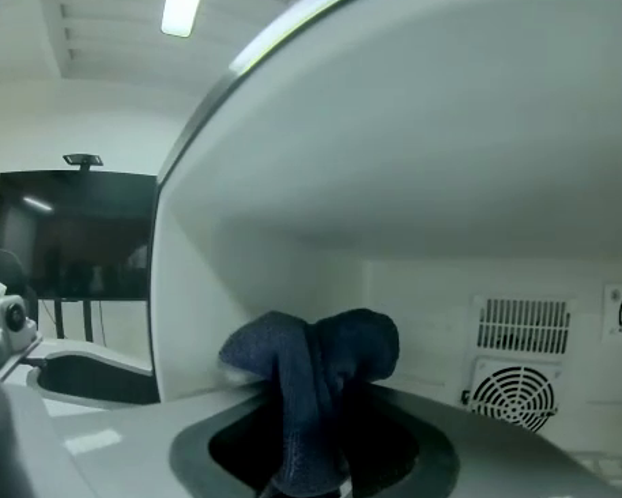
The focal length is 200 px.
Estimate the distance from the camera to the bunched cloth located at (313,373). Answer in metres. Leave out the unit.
0.08
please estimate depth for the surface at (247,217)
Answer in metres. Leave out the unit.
0.10
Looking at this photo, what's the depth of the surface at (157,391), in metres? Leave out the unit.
0.08
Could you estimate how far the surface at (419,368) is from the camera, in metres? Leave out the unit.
0.17
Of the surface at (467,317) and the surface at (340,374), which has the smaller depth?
surface at (340,374)
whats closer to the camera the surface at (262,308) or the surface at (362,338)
surface at (362,338)
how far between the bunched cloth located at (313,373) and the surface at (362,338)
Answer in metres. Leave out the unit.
0.03
